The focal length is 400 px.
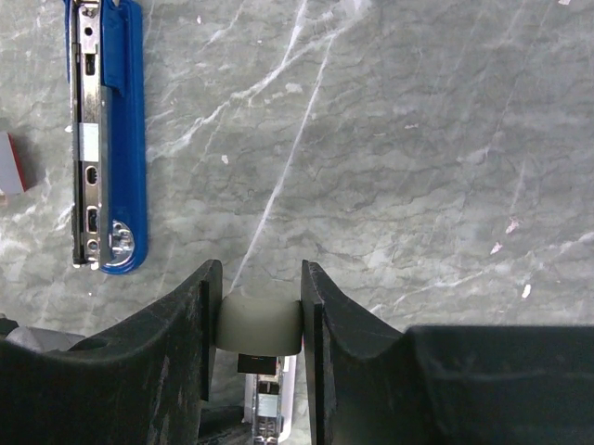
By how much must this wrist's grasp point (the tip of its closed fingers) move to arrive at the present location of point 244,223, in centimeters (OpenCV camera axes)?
(-1.8, -1.7, 8.6)

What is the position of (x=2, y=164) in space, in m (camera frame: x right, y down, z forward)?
(-0.164, -0.032, 0.215)

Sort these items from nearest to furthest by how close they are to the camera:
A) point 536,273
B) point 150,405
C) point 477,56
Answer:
point 150,405
point 477,56
point 536,273

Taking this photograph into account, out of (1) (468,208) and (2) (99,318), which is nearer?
(1) (468,208)

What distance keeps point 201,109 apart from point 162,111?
2.3 centimetres

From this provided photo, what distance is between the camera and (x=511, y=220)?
22.9cm

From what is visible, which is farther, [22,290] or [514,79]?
[22,290]

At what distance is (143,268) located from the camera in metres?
0.242

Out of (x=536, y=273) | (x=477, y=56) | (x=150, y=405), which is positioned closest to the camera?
(x=150, y=405)

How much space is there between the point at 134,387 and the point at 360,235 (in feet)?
0.609

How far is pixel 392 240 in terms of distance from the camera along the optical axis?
23.4cm

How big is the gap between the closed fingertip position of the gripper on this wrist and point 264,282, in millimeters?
94

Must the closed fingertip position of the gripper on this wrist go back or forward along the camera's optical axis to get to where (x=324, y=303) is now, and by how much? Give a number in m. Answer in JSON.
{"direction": "back", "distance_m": 0.050}

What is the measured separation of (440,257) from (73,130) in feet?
0.690

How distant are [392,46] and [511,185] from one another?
0.100 meters

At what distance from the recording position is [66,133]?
227mm

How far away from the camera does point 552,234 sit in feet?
0.755

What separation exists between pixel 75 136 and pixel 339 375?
19.3 centimetres

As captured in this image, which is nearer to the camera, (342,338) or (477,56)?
(342,338)

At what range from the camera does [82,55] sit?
0.632ft

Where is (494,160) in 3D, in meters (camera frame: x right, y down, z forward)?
(0.107, -0.034, 0.223)

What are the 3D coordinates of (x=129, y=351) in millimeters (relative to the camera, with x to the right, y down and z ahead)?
(-28, 22, 66)

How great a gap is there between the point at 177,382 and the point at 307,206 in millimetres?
155

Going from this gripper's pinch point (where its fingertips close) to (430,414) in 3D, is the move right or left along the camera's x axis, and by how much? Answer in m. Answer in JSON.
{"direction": "right", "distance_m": 0.025}

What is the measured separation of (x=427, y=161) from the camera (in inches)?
8.84

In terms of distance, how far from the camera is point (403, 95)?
218 mm

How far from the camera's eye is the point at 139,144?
222 mm
